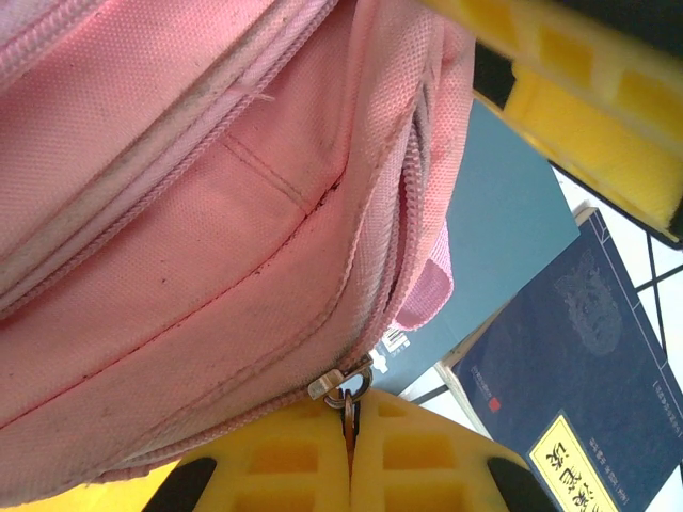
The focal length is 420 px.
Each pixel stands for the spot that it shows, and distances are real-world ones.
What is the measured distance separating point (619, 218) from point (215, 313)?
0.251m

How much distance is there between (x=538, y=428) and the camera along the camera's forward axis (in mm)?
226

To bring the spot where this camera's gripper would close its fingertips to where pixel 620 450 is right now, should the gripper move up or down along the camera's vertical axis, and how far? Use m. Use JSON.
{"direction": "down", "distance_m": 0.083}

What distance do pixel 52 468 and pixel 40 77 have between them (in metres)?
0.080

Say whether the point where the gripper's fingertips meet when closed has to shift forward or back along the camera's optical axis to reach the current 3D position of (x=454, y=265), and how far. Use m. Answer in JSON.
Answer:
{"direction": "forward", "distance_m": 0.102}

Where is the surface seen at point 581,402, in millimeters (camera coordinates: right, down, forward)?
(137, 82, 238)

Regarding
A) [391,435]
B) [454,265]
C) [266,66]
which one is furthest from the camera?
[454,265]

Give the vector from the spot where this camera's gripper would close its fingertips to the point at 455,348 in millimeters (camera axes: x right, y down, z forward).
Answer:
(53, 8, 105)

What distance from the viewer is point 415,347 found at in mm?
191

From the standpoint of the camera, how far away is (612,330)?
9.64 inches

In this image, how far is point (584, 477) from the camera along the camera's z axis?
0.243 metres

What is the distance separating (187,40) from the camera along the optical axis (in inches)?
3.51

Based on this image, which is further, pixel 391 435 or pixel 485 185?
pixel 485 185

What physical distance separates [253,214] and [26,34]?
0.183 ft

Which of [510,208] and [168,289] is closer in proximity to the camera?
[168,289]

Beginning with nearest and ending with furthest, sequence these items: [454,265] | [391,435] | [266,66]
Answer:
[391,435] < [266,66] < [454,265]

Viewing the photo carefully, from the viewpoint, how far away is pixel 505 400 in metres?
0.215

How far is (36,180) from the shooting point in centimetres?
8.8

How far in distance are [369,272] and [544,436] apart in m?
0.202

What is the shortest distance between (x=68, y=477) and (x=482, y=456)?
8.3cm

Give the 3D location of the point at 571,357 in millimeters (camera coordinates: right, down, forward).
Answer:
(129, 55, 233)

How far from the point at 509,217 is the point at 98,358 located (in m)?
0.181

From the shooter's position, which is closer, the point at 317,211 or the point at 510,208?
the point at 317,211

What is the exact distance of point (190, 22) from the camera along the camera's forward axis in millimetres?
89

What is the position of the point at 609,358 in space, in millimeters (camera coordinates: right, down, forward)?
(159, 59, 245)

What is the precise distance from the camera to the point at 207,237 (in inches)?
4.22

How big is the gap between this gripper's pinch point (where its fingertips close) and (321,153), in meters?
0.061
